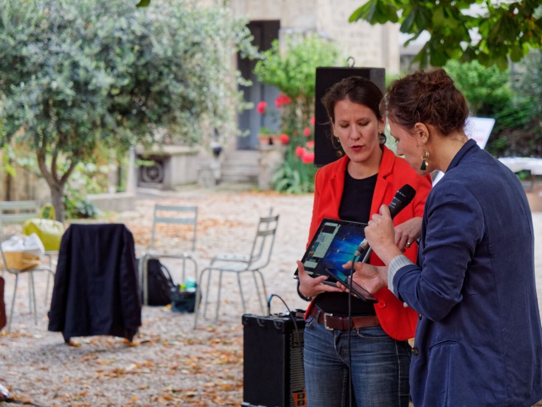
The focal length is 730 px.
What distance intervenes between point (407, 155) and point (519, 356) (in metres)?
0.61

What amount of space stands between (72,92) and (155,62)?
1.53 m

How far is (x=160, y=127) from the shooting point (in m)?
10.6

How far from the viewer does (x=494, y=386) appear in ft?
6.13

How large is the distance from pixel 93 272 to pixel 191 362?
117 cm

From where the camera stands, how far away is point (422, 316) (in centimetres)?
202

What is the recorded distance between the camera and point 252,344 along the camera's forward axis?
3.54 meters

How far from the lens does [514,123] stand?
1922 centimetres

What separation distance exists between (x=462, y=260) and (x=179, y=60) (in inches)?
356

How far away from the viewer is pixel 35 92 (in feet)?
30.0

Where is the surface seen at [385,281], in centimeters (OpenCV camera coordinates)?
(37, 25, 233)

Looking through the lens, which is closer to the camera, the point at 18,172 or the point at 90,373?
the point at 90,373

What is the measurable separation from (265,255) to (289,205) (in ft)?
16.5

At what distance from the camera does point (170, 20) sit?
10.5 m

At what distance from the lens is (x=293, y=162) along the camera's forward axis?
18.3 meters

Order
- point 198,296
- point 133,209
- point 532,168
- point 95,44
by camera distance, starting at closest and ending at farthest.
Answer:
point 198,296
point 95,44
point 532,168
point 133,209

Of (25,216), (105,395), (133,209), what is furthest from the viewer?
(133,209)

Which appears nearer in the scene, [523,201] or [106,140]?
[523,201]

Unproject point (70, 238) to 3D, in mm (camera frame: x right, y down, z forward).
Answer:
(-1733, 299, 6285)

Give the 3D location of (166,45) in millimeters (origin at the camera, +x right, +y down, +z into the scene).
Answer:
(-1481, -2230, 10289)

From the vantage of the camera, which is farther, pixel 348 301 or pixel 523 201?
pixel 348 301

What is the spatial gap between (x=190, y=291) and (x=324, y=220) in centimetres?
517

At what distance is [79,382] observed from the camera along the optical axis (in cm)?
542
